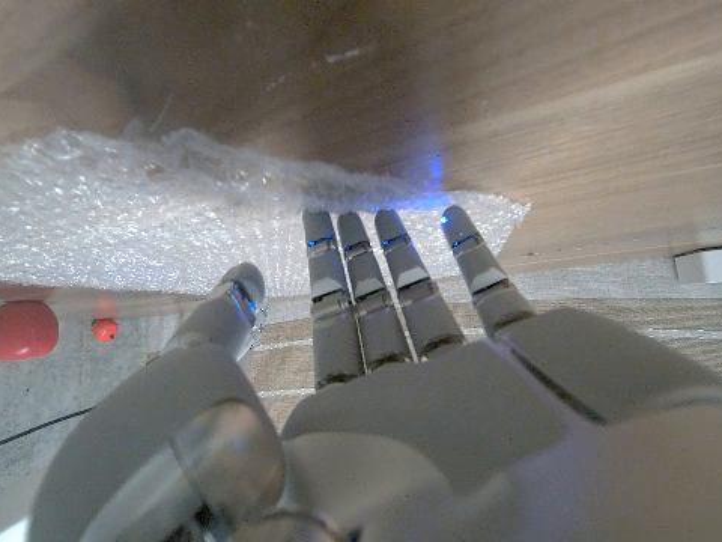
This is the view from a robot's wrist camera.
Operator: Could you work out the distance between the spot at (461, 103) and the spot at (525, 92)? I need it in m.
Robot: 0.016 metres
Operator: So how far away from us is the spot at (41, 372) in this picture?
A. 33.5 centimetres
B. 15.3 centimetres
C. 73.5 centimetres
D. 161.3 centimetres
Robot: C
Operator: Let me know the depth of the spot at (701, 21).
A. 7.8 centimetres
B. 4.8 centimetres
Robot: A
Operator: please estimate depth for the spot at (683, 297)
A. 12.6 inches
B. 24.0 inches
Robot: B
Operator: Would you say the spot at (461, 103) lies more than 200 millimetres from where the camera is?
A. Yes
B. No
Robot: B
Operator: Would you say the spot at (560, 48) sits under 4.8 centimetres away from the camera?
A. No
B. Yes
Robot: A
